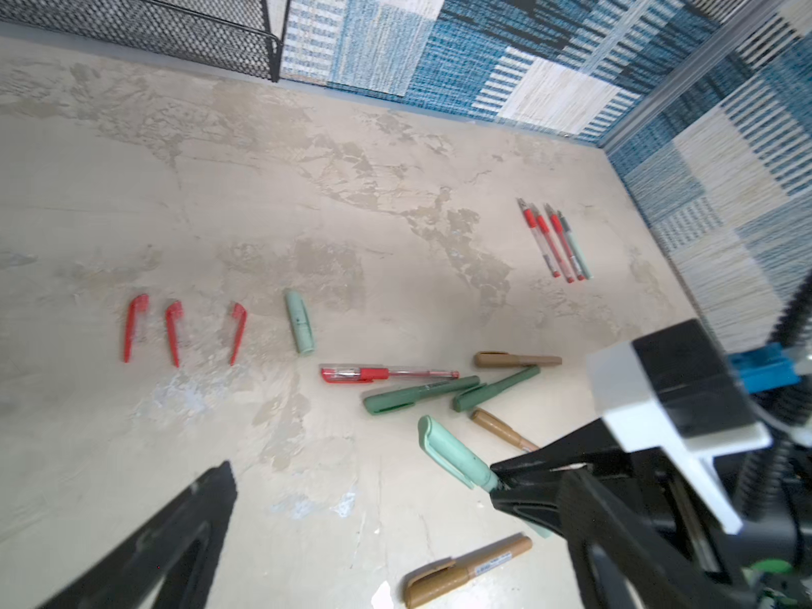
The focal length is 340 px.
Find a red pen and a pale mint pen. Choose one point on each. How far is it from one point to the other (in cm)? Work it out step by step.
Red pen: at (542, 225), depth ~ 55.7 cm
Pale mint pen: at (576, 250), depth ~ 57.6 cm
Gap in the image plane ~ 7.4 cm
Depth gap = 57.6 - 55.7 = 1.9 cm
Distance = sqrt(gap in the image plane**2 + depth gap**2) = sqrt(7.4**2 + 1.9**2) = 7.6 cm
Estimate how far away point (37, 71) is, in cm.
32.4
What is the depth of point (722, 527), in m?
0.156
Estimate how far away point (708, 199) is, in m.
0.680
